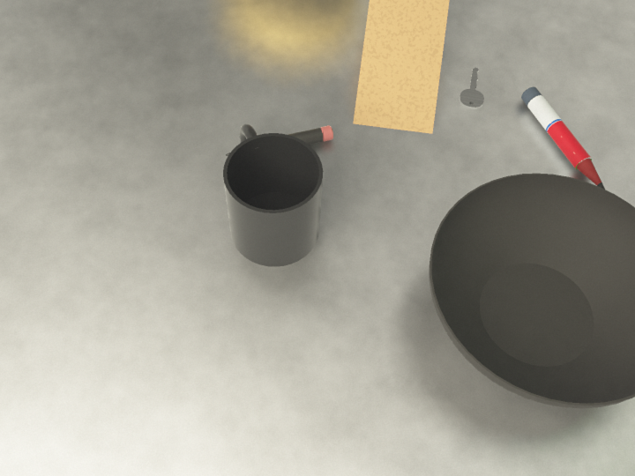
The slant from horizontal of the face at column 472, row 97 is 0 deg.
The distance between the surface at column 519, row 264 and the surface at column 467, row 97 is 19.7 cm.
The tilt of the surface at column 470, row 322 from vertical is 56 deg.
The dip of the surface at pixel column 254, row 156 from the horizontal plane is 90 deg.
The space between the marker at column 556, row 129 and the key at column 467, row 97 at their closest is 3.7 cm.
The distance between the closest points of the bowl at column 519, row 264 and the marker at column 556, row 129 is 6.7 cm.
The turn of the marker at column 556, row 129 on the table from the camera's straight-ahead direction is 27 deg.
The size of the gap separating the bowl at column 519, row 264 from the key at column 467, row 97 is 14.3 cm.
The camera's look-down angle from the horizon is 58 deg.
